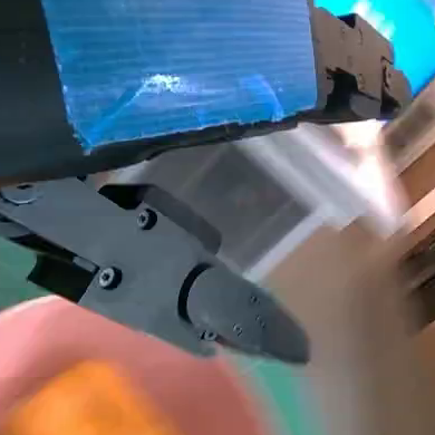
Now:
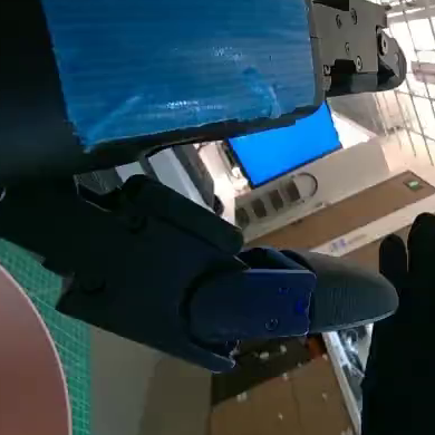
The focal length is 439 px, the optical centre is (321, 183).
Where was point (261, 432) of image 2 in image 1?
out of view
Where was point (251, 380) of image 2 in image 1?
out of view
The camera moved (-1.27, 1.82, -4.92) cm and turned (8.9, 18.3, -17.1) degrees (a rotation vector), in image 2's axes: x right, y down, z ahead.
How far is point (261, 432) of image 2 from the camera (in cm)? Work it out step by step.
In image 1: out of view, so can't triangulate
Depth by eye ≈ 245.0 cm
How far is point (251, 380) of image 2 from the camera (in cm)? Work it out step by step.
In image 1: out of view, so can't triangulate
Depth by eye ≈ 285.2 cm
